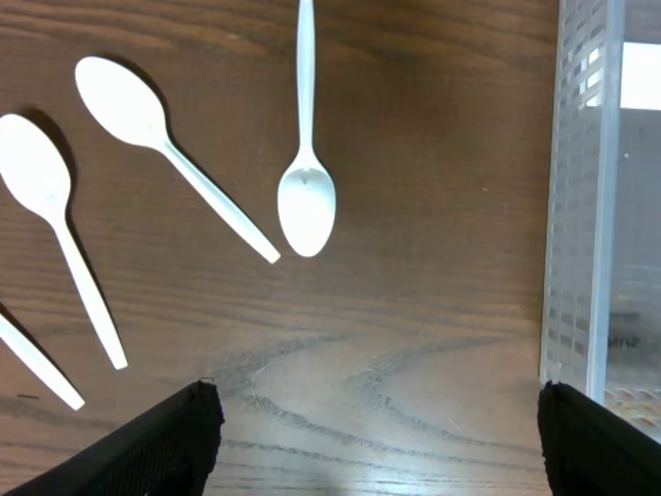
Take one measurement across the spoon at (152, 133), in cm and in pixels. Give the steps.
Real size ≈ 17.4 cm
Opposite edges: (80, 61), (277, 258)
Size in pixels = √((277 - 80)² + (258 - 61)²) = 279 px
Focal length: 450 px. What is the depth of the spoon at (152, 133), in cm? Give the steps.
Distance = focal length · real size / size in pixels = 450 · 17.4 / 279 = 28.1 cm
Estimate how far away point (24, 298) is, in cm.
28.5
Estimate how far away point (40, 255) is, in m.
0.285
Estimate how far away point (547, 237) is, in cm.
30.3
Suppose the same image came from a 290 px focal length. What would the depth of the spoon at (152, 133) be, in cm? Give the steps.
Distance = focal length · real size / size in pixels = 290 · 17.4 / 279 = 18.1 cm
